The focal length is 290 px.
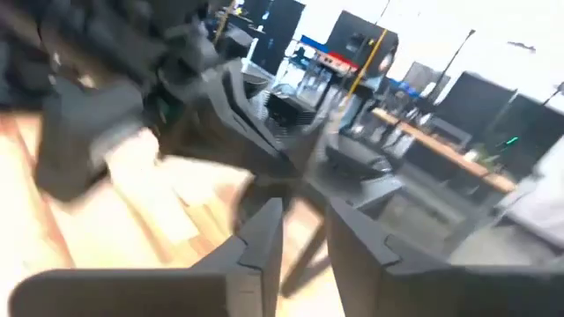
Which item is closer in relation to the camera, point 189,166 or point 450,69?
point 189,166

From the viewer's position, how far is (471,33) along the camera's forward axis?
298.3 centimetres

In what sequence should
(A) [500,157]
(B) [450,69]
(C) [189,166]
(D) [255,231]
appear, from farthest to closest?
(B) [450,69] → (A) [500,157] → (C) [189,166] → (D) [255,231]

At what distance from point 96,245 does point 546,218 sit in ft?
14.377

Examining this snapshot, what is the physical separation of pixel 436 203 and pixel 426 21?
81.10 inches

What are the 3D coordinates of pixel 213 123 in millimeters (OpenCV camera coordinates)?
(-38, -22, 166)

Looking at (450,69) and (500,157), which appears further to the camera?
(450,69)

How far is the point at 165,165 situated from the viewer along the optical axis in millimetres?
454

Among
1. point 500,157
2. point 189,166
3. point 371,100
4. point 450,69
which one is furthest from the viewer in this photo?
point 450,69

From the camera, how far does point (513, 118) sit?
2.873 metres

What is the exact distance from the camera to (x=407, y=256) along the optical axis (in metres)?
0.063

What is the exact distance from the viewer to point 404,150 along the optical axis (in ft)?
9.654

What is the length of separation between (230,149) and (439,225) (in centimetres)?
296.0

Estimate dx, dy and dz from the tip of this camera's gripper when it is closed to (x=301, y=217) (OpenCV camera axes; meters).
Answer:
(0.029, 0.080, 0.393)

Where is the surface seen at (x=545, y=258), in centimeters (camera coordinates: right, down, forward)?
(304.5, 111.2, 324.6)

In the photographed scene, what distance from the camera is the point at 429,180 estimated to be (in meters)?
2.389

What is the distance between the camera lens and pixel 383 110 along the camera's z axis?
264.9 centimetres

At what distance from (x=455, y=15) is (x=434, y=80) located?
681mm

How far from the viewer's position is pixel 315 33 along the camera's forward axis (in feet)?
11.426

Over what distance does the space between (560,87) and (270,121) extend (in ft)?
12.046

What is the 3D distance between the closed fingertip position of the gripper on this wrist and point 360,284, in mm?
40

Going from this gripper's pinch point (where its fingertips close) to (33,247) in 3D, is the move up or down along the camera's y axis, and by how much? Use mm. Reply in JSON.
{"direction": "down", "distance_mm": 60}

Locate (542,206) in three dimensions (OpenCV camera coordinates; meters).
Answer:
(2.986, 0.516, 3.221)

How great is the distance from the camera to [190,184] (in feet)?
1.449

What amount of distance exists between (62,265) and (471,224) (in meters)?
2.535

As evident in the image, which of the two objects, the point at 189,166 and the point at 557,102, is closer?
the point at 189,166

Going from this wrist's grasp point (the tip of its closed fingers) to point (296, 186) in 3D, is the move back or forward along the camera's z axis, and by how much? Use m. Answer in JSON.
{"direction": "forward", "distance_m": 0.085}
